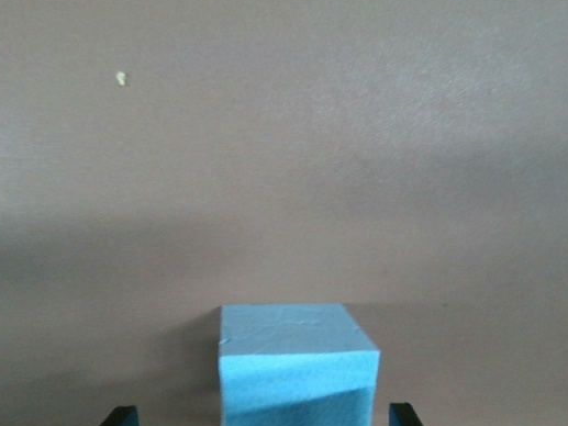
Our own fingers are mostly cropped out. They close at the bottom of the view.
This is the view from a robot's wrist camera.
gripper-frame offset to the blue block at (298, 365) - Right: 13 millimeters, up: 24 millimeters and back: 13 millimeters.
